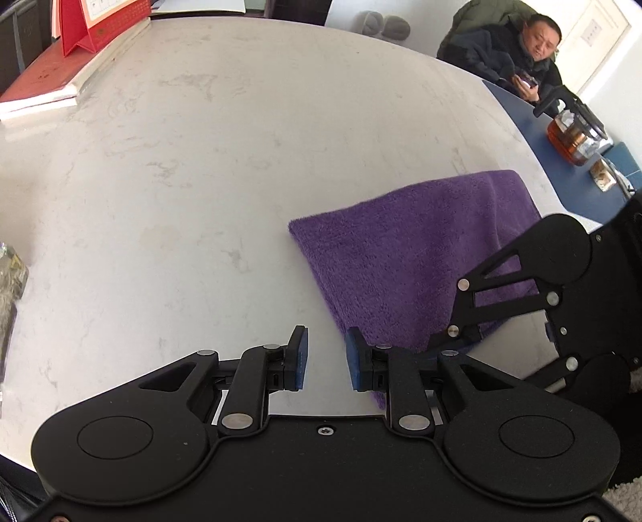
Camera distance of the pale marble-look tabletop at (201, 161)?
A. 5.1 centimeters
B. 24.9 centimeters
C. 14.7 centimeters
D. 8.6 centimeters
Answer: B. 24.9 centimeters
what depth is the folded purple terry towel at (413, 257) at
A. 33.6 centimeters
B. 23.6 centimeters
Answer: B. 23.6 centimeters
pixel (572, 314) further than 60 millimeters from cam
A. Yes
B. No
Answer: A. Yes
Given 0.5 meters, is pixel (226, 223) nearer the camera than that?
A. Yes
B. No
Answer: A. Yes
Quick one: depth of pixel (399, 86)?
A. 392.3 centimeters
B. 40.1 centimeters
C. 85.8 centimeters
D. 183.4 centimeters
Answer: B. 40.1 centimeters
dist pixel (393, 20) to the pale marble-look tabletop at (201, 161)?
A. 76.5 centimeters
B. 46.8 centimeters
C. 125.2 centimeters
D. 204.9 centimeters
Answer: D. 204.9 centimeters
